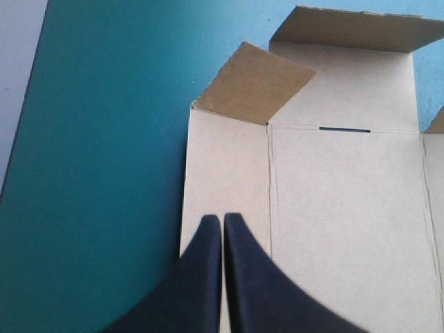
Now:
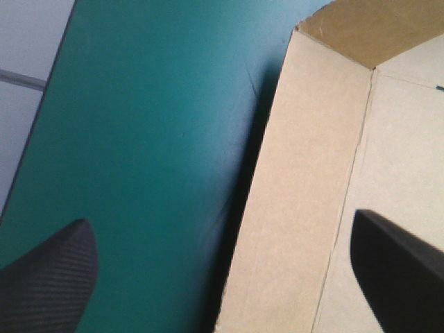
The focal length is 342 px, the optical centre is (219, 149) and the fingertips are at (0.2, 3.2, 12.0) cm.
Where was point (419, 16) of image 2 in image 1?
[275, 81]
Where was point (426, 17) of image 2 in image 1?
[281, 81]
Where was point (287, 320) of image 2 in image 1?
out of view
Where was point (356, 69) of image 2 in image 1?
[251, 127]
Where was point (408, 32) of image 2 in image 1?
[275, 93]
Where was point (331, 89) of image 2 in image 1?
[234, 147]
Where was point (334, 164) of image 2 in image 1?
[253, 205]
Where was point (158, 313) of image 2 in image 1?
out of view
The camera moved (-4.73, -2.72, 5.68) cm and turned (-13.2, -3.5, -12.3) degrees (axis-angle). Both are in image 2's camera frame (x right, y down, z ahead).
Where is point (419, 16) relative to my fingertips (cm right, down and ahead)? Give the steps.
In image 1: (275, 81)
Lens distortion: small
With the camera's turn undone = (275, 81) rotated by (13.2, 3.5, 12.3) degrees = (325, 10)
Disparity in x = 325 - 419 = -94 px
Pixels from centre = 325 - 219 = 106 px
Depth = (focal length * move right - pixels from centre * move ahead) / disparity = (342 * (-4.73) - 106 * 5.68) / (-94) = (-1617.66 - 602.08) / (-94) = -2219.74 / (-94) = 23.6 cm
Right of the camera: about 13.6 cm
Down from the camera: about -9.1 cm
Offset = (right, down, depth) - fingertips = (13.6, -9.1, 23.6) - (0.2, 3.2, 12.0) = (13.4, -12.3, 11.6) cm
Is that point where the fingertips would close? no
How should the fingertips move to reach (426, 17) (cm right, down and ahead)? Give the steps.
In image 1: (281, 81)
Lens distortion: small
With the camera's turn undone = (281, 81) rotated by (13.2, 3.5, 12.3) degrees = (331, 12)
Disparity in x = 331 - 426 = -95 px
Pixels from centre = 331 - 219 = 112 px
Depth = (focal length * move right - pixels from centre * move ahead) / disparity = (342 * (-4.73) - 112 * 5.68) / (-95) = (-1617.66 - 636.16) / (-95) = -2253.82 / (-95) = 23.7 cm
Right of the camera: about 14.1 cm
Down from the camera: about -9.1 cm
Offset = (right, down, depth) - fingertips = (14.1, -9.1, 23.7) - (0.2, 3.2, 12.0) = (13.9, -12.3, 11.7) cm
Is that point where the fingertips would close? no
